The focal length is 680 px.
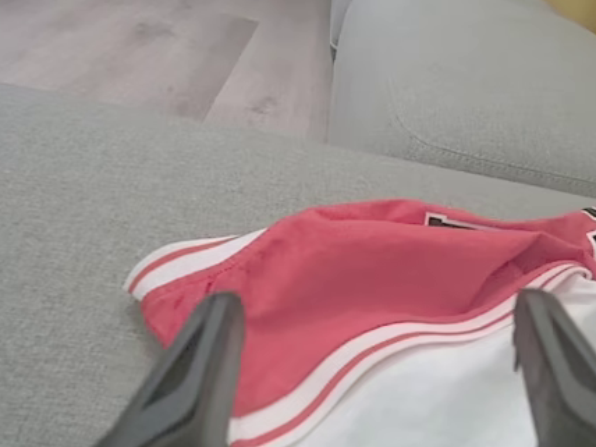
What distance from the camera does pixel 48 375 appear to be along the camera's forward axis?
240 millimetres

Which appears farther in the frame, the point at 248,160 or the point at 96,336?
the point at 248,160

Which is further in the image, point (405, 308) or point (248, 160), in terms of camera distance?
point (248, 160)

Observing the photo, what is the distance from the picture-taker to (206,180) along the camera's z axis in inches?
15.29

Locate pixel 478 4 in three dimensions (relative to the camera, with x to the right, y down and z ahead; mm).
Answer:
(349, -421, 1298)

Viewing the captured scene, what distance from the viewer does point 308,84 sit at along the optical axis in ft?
6.17

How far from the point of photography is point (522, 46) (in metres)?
1.01

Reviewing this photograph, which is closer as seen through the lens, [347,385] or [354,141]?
[347,385]

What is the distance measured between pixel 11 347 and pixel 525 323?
20.6 centimetres

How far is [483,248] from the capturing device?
268 millimetres

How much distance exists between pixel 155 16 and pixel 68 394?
6.965 feet

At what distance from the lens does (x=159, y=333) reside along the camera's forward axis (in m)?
0.25

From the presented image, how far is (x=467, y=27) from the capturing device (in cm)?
107.3

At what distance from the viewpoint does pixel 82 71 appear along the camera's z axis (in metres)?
1.64

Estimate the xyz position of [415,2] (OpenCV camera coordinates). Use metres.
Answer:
(0.219, -0.407, 1.253)

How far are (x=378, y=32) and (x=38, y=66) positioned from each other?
2.879 feet

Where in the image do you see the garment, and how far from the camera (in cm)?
(460,337), 24.4 cm
